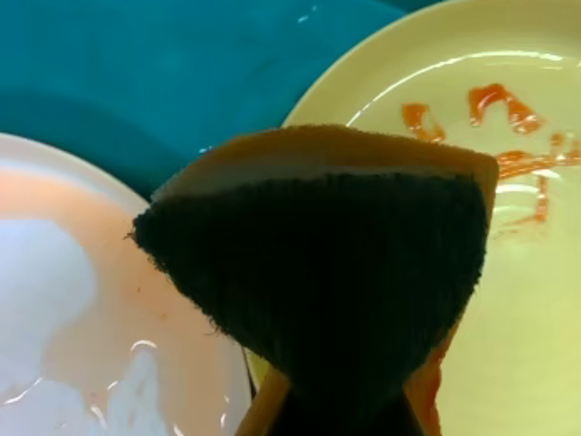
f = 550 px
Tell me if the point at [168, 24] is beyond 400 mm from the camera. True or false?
false

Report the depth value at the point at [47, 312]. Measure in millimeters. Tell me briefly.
The point at [47, 312] has a depth from the camera of 190 mm.

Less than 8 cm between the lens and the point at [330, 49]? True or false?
false

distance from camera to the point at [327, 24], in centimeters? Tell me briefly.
Measured from the camera, the point at [327, 24] is 19.0 cm away.

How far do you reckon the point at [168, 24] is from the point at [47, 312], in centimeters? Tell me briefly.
Measured in 3D, the distance from the point at [168, 24] to the point at [47, 312] is 10.6 cm.

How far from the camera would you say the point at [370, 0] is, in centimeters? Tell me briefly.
The point at [370, 0] appears at a camera distance of 18.9 cm.

